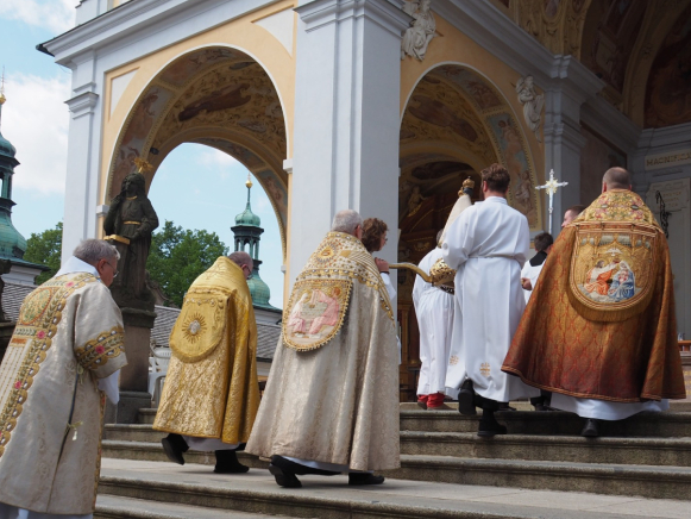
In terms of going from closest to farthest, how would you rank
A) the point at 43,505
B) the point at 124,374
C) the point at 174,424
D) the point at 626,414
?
1. the point at 43,505
2. the point at 626,414
3. the point at 174,424
4. the point at 124,374

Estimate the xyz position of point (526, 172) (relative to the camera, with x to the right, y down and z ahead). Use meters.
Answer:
(3.15, -1.52, 16.21)

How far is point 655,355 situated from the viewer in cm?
570

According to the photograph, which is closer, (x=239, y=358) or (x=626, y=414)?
(x=626, y=414)

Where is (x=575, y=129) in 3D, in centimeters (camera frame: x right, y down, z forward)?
(414, -235, 1678)

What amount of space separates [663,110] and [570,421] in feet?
48.5

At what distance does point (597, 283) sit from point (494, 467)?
1408 mm

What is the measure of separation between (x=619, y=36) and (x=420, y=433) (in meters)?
14.4

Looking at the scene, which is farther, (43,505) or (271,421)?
(271,421)

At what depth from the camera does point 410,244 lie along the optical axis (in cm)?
2166

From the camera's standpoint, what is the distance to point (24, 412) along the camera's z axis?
14.0 feet

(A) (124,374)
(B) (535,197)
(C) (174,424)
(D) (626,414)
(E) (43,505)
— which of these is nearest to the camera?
(E) (43,505)

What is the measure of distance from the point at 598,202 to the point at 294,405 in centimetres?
253

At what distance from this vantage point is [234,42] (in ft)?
46.5

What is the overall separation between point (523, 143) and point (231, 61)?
202 inches

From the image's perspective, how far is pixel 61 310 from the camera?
4398 millimetres

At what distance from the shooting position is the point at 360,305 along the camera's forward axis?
226 inches

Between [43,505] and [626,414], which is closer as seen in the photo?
[43,505]

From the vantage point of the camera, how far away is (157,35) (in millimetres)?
15481

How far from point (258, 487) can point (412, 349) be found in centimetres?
1507

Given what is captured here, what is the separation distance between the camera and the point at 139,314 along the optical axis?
10.0 m

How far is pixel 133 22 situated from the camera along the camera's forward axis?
15622 mm

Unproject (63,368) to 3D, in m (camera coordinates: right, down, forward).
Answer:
(-1.30, 0.50, 4.33)
